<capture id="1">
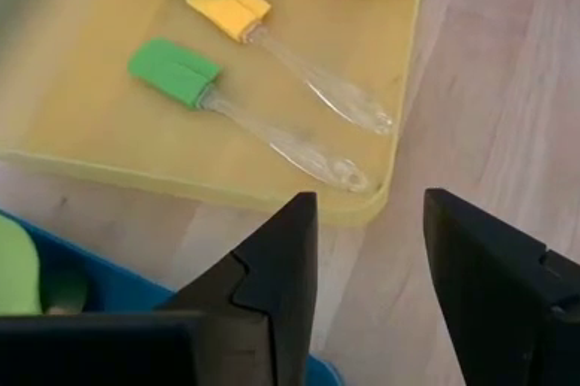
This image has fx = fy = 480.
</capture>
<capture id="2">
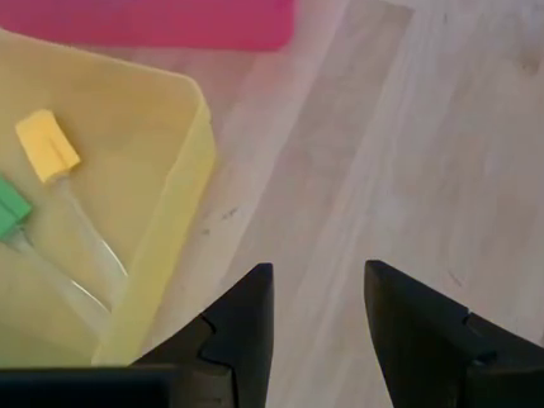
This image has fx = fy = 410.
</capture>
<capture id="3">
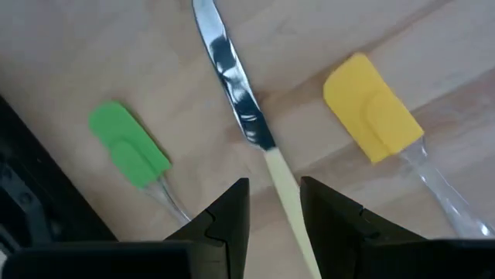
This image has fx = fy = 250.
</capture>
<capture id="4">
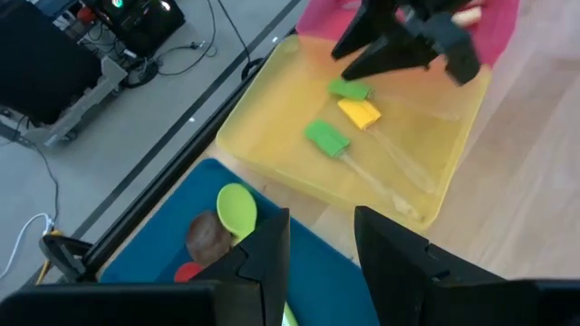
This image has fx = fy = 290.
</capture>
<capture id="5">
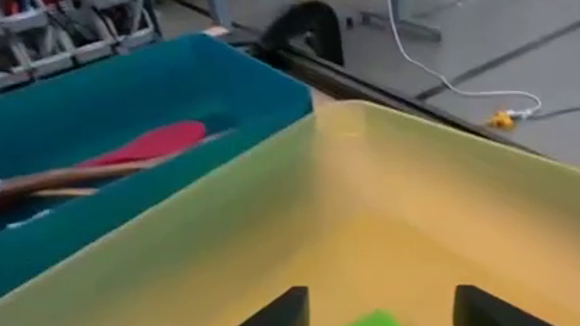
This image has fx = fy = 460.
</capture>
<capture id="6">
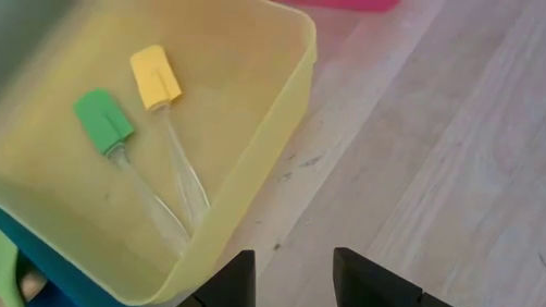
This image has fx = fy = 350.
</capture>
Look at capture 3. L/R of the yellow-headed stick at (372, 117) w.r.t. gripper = right
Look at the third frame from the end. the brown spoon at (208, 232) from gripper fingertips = 27.2 cm
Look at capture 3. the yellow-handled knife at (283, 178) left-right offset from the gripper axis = right 1.2 cm
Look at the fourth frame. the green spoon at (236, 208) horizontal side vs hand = left
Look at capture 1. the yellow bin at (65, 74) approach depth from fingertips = 22.5 cm
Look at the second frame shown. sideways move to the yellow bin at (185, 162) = left 6.6 cm
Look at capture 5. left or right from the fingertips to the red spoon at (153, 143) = left
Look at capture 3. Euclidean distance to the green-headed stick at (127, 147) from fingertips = 12.3 cm
